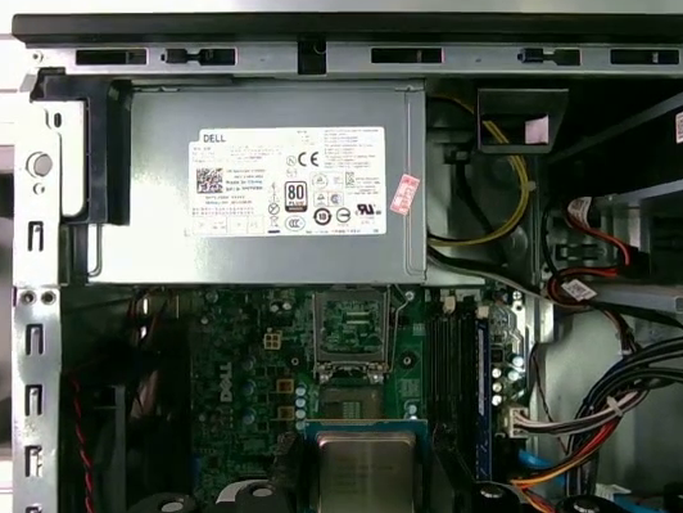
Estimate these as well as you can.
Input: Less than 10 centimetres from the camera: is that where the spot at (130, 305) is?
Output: No.
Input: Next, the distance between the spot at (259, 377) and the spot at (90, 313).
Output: Approximately 14.8 centimetres.
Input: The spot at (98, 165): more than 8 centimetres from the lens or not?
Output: Yes.
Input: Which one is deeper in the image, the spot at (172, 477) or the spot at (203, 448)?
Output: The spot at (203, 448) is farther.
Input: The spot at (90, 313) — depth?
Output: The spot at (90, 313) sits about 21.4 centimetres away.
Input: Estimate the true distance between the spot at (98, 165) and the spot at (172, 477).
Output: The distance is about 17.5 centimetres.
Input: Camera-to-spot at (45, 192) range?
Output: Roughly 18.6 centimetres.
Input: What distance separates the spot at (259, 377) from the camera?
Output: Roughly 34.0 centimetres.
